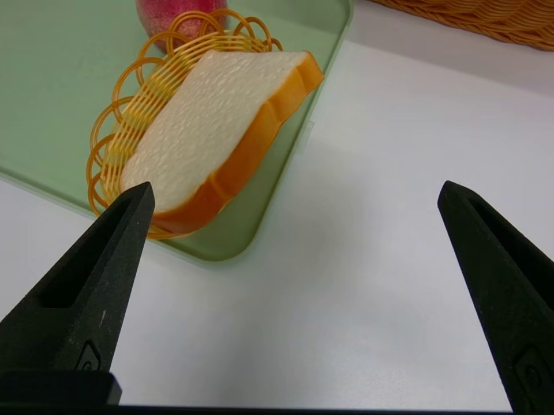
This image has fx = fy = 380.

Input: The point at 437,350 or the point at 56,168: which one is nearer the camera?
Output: The point at 437,350.
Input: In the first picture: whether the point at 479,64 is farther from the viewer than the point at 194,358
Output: Yes.
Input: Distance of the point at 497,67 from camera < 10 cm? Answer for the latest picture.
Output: No.
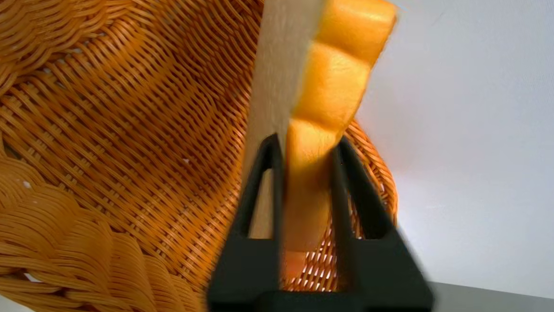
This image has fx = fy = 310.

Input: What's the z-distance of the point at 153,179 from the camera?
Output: 21 cm.
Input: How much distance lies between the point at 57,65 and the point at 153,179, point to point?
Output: 9 cm.
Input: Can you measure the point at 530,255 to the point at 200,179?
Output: 32 cm.
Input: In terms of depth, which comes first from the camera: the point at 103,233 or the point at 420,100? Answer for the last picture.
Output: The point at 103,233.
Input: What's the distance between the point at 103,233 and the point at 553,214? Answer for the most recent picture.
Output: 33 cm.
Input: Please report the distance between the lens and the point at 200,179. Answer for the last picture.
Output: 23 cm.
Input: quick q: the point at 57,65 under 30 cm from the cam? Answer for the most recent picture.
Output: Yes.
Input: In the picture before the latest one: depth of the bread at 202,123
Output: 24 cm.
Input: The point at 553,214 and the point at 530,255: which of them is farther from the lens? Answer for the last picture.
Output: The point at 530,255.
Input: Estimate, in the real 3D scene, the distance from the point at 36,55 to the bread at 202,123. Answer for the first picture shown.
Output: 23 cm.
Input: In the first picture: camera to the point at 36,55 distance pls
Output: 34 cm.
